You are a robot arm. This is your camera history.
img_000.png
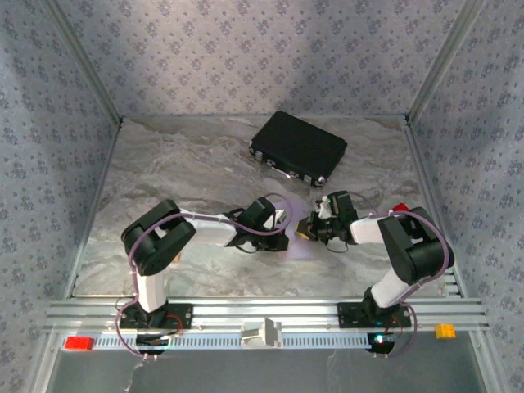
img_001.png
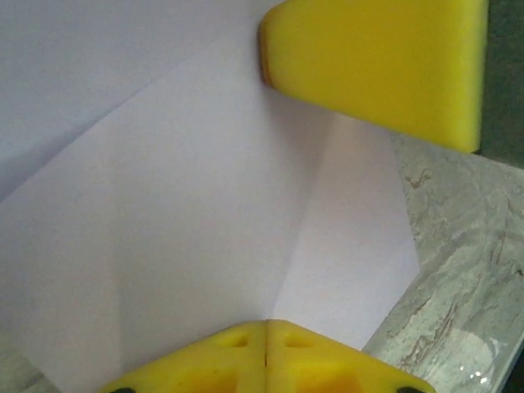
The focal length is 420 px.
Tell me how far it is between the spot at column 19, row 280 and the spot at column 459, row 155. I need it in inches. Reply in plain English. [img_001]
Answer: A string stretched from the spot at column 19, row 280 to the spot at column 459, row 155 would measure 5.7 in.
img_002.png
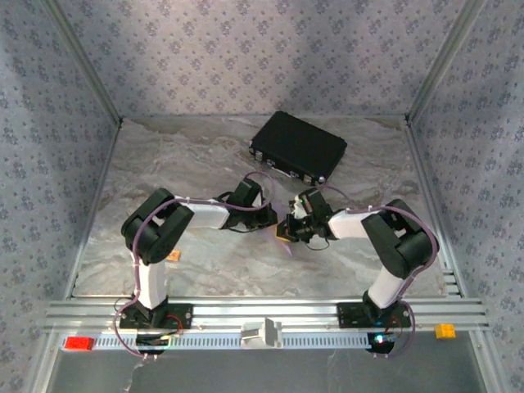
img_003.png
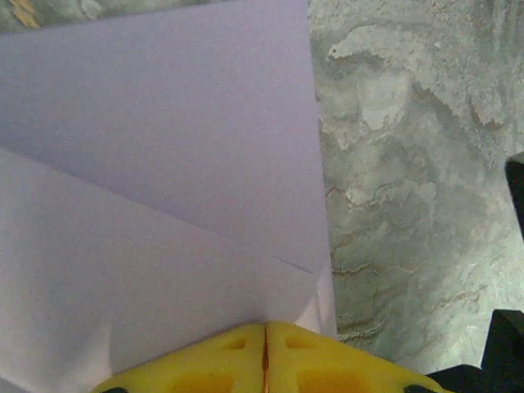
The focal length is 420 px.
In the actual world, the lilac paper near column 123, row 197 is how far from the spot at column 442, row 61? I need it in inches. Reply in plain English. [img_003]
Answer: The distance separating the lilac paper near column 123, row 197 and the spot at column 442, row 61 is roughly 4.4 in.
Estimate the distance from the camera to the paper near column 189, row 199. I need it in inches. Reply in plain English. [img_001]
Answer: From where the picture was taken, the paper near column 189, row 199 is about 3.1 in away.
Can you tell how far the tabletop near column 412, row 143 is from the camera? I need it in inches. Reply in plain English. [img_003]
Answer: From where the picture was taken, the tabletop near column 412, row 143 is about 5.0 in away.
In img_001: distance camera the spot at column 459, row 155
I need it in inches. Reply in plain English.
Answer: The distance from the camera to the spot at column 459, row 155 is 6.0 in.
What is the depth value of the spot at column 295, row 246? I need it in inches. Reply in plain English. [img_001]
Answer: Seen from the camera, the spot at column 295, row 246 lies at a depth of 4.0 in.
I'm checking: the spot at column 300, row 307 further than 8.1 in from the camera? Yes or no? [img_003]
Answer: no
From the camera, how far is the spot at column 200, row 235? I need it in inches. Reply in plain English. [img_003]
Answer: The picture puts the spot at column 200, row 235 at a depth of 3.0 in.
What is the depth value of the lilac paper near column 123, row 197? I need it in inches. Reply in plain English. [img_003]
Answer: In camera coordinates, the lilac paper near column 123, row 197 has a depth of 2.5 in.
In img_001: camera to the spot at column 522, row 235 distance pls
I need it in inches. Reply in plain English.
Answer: The depth of the spot at column 522, row 235 is 8.7 in.
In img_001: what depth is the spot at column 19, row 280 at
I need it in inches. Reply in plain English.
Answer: Seen from the camera, the spot at column 19, row 280 lies at a depth of 2.4 in.
